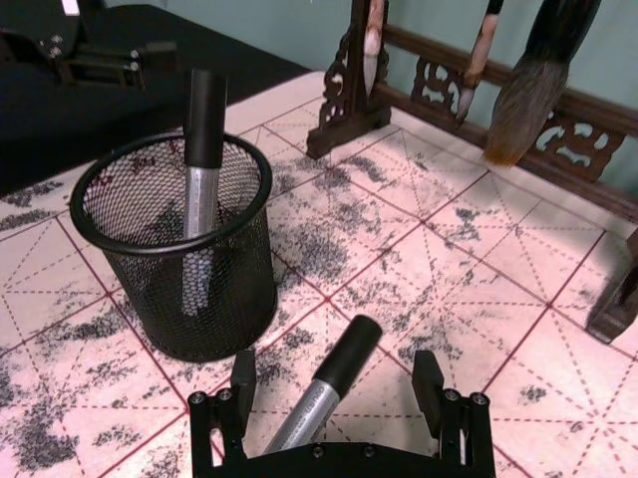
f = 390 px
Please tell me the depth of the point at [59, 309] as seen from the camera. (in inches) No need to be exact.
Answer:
10 inches.
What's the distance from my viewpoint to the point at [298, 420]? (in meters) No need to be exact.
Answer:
0.18 meters.
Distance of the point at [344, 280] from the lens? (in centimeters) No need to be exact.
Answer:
26 centimeters.
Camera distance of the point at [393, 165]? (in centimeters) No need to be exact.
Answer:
35 centimeters.
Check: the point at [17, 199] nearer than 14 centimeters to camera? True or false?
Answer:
False.
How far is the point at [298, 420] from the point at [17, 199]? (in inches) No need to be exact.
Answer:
12 inches.
